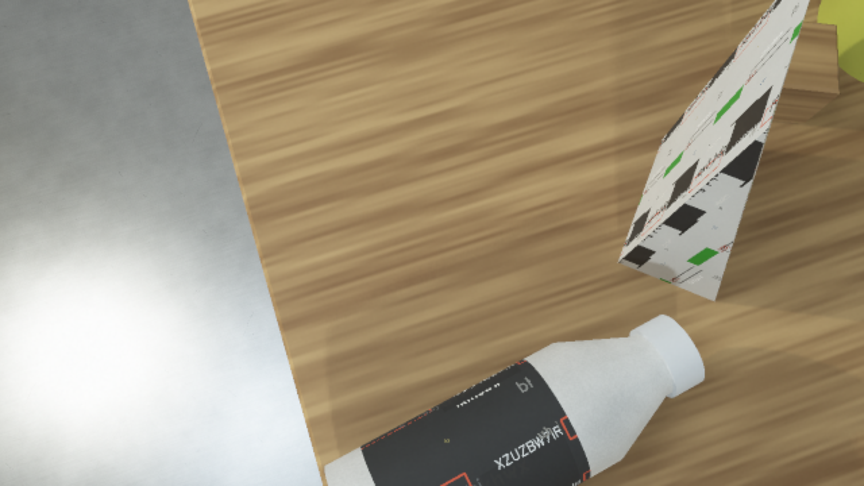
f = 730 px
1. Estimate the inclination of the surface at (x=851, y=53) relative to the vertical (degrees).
0
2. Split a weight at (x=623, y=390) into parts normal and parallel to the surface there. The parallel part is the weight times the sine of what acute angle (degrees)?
24
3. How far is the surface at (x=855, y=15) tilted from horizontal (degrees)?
90
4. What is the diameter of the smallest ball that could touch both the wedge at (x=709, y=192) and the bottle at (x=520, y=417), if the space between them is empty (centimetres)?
2.3
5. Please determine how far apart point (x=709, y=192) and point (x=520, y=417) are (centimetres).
10.0
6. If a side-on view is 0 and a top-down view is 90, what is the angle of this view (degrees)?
75
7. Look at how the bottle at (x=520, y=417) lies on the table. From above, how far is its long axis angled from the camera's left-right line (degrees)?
28
